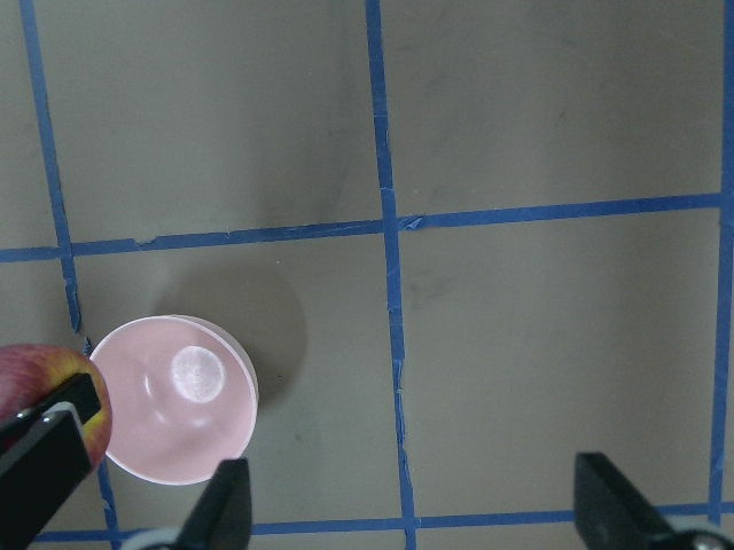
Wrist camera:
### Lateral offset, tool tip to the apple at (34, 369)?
Probably 16.5 centimetres to the left.

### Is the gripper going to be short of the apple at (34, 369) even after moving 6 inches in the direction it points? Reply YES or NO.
NO

